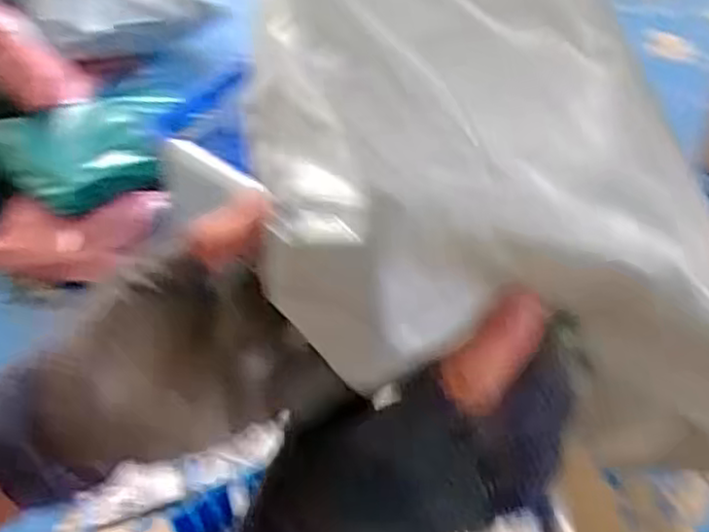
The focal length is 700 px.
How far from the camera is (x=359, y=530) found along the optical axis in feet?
0.942

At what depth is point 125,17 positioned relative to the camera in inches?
50.46

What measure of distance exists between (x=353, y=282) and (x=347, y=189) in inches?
1.35

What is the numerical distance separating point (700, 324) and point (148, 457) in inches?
8.75

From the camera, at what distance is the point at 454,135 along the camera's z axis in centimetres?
26.7

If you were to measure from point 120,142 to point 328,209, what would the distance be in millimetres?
938

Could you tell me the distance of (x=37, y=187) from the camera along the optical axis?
1085 millimetres

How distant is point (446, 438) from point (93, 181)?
948 millimetres

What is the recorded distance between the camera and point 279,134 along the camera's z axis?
0.945ft

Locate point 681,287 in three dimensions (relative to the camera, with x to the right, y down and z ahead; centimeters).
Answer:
(13.0, 0.8, 27.6)

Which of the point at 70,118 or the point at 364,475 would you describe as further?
the point at 70,118

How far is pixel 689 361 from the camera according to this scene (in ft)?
0.942

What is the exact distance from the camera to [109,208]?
3.610ft

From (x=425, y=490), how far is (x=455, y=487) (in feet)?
0.039

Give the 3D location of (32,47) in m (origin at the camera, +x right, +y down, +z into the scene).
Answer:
(-0.513, -0.349, 1.123)

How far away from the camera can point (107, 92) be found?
1.213 m

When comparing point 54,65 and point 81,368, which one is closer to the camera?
point 81,368

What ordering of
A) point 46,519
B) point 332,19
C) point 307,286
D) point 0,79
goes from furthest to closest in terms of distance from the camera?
point 0,79 → point 46,519 → point 332,19 → point 307,286

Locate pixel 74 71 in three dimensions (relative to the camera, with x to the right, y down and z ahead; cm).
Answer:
(-47.3, -32.9, 118.9)

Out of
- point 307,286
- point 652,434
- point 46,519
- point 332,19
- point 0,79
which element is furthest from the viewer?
point 0,79

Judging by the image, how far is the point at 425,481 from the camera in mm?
278

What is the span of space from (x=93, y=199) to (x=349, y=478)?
918 millimetres

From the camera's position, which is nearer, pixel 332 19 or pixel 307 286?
pixel 307 286
